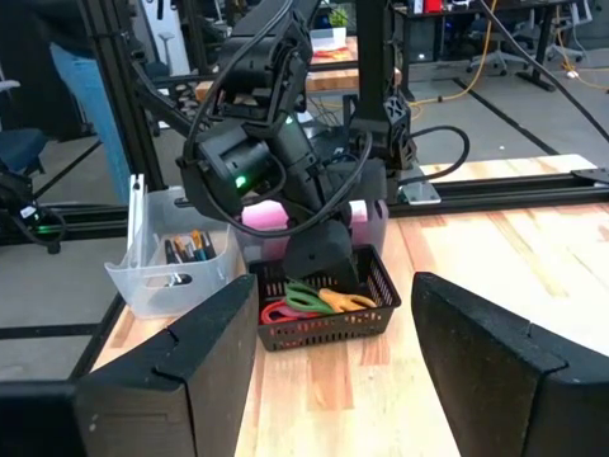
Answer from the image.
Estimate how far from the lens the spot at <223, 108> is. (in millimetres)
365 millimetres

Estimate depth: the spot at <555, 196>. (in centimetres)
63.6 centimetres

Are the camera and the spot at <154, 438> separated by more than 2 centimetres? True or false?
True

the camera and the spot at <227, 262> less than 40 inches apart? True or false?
True

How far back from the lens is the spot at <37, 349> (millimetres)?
1656 millimetres

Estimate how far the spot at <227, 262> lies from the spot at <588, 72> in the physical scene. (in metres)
4.716 metres

